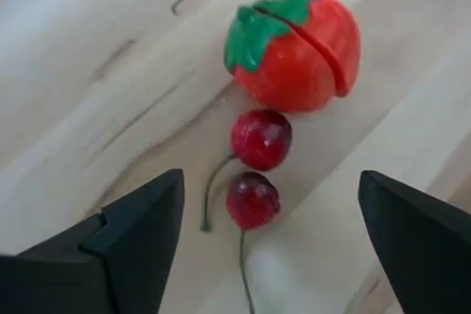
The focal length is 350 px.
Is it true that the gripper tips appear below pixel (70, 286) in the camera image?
No.
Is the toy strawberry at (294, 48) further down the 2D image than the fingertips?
No.
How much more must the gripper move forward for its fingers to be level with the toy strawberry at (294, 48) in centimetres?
Approximately 1.2 centimetres.
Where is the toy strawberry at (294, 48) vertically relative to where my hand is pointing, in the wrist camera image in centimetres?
Up by 4.0 centimetres.
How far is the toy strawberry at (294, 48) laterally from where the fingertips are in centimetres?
Right by 0.6 centimetres.
